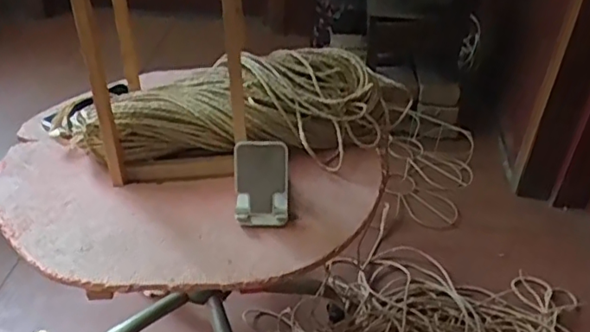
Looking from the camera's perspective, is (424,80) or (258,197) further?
(424,80)

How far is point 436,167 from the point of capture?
1300mm

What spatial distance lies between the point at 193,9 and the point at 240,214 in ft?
2.726

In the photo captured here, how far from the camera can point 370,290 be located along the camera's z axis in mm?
1120

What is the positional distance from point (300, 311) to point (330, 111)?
1.427ft

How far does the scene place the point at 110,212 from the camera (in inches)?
29.04

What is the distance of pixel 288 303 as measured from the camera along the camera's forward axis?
1.086 meters

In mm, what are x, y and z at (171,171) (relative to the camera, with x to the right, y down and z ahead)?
(-168, 8, 789)

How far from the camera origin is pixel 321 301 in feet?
3.454

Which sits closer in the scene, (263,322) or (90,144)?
(90,144)

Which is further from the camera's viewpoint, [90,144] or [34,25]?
[34,25]

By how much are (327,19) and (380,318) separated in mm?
877

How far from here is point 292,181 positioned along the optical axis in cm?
77.6

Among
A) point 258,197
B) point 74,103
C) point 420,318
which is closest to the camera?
point 258,197

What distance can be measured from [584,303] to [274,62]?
77.7 cm

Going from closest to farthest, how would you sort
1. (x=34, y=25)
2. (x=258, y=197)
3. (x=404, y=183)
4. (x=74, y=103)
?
1. (x=258, y=197)
2. (x=74, y=103)
3. (x=404, y=183)
4. (x=34, y=25)

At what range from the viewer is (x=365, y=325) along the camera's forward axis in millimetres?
1068

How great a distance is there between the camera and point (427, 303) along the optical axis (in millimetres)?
1110

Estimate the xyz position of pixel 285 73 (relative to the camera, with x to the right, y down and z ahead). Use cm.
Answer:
(-1.4, -12.9, 80.7)

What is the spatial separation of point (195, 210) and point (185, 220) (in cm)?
1.9

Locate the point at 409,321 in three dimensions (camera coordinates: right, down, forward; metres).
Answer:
(0.210, 0.285, 1.062)

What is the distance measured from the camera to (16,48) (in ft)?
5.442

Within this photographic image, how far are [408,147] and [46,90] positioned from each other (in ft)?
3.514
